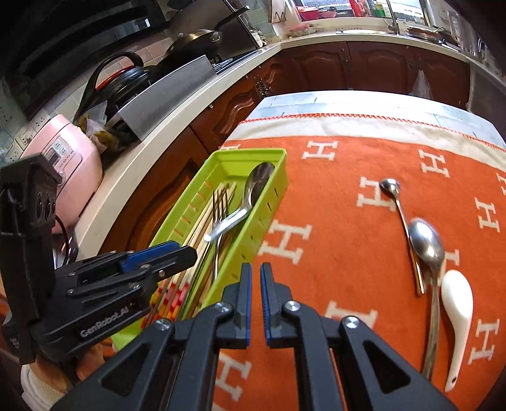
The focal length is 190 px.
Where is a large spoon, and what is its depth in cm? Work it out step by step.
Pixel: (259, 176)
Edge pixels: (216, 238), (271, 163)
Size in pixels = √((271 − 216)² + (238 − 163)²) = 93 px
True size ≈ 10.9 cm
Depth = focal length × true size / size in pixels = 190 × 10.9 / 93 = 22.3 cm
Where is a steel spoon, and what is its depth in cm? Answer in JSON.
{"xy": [389, 186], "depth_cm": 17.7}
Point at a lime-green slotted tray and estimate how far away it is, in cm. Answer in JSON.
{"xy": [225, 166], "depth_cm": 28.3}
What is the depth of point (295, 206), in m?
0.22
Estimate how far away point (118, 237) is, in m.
0.29
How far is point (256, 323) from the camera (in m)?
0.16
